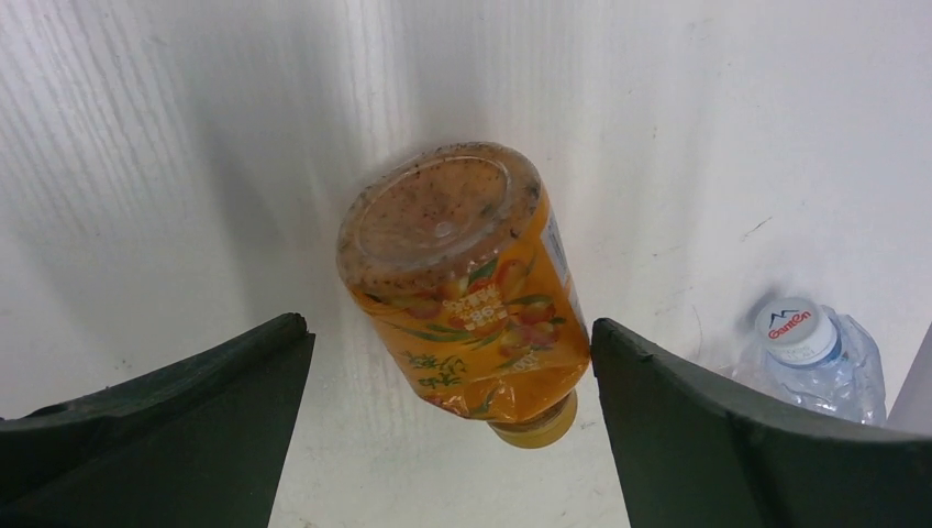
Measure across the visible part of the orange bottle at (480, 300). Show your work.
Physical span ≈ 5.7 cm
Edge pixels: (379, 333), (569, 272)
Span in pixels = sqrt((569 - 379)^2 + (333 - 272)^2) = 200 px
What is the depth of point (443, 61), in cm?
15.3
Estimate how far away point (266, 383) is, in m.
0.12
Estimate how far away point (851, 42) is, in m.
0.21
